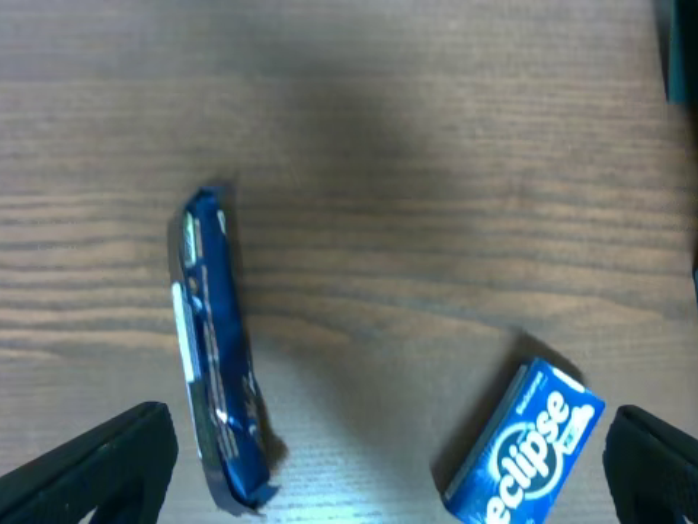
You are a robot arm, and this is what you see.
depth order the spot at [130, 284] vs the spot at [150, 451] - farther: The spot at [130, 284].
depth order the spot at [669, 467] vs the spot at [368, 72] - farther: The spot at [368, 72].
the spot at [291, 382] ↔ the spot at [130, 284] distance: 3.6 in.
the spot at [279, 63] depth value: 10.2 in.
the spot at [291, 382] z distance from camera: 8.9 in.
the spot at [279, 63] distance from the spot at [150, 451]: 8.7 in.
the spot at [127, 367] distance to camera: 9.0 in.
